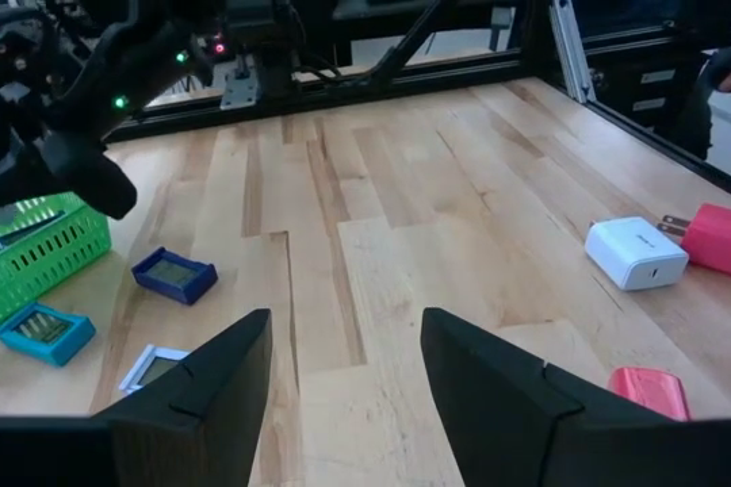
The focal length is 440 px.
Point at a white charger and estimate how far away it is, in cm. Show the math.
Position in the image: (632, 250)
Endpoints: (612, 280), (656, 228)
Apparent size = √((656 − 612)² + (280 − 228)²) = 68 px
Real size ≈ 4.5 cm
Distance = focal length × real size ÷ apparent size = 440 × 4.5 ÷ 68 = 29.1 cm
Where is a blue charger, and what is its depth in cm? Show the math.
Position in the image: (49, 333)
Endpoints: (36, 357), (54, 310)
Apparent size = √((54 − 36)² + (357 − 310)²) = 50 px
Real size ≈ 3.7 cm
Distance = focal length × real size ÷ apparent size = 440 × 3.7 ÷ 50 = 32.6 cm
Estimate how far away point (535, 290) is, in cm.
29.8
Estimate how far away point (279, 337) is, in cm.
29.6
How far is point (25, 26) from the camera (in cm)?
26.6
